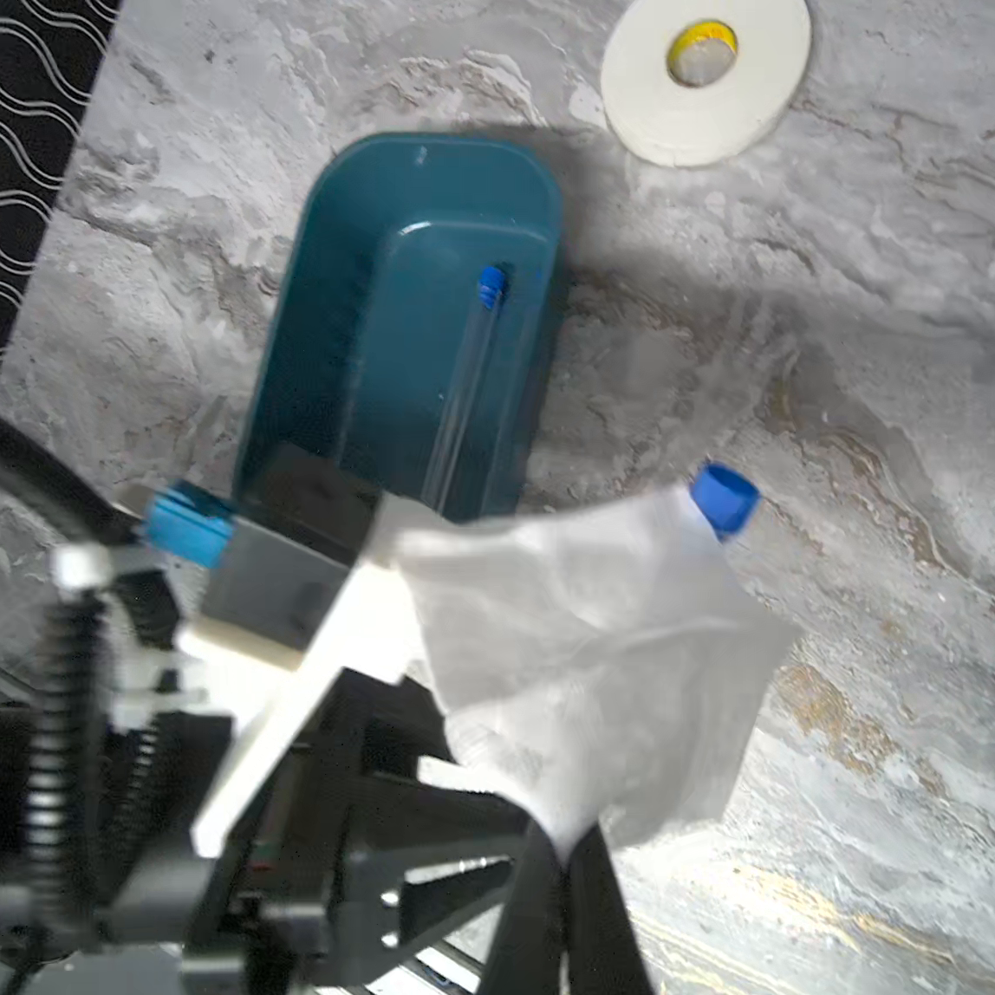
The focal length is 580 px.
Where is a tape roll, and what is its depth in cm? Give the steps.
Position in the image: (676, 124)
Endpoints: (601, 83), (798, 83)
Span in pixels = 798 − 601 = 197 px
True span ≈ 11.8 cm
Distance = focal length × true span ÷ span in pixels = 580 × 11.8 ÷ 197 = 34.7 cm
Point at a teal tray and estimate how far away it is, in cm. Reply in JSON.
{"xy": [427, 207], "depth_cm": 37.9}
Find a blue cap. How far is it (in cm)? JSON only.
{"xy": [490, 287], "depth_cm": 36.4}
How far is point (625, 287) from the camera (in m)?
0.355
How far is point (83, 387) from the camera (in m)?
0.467
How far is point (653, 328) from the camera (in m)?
0.347
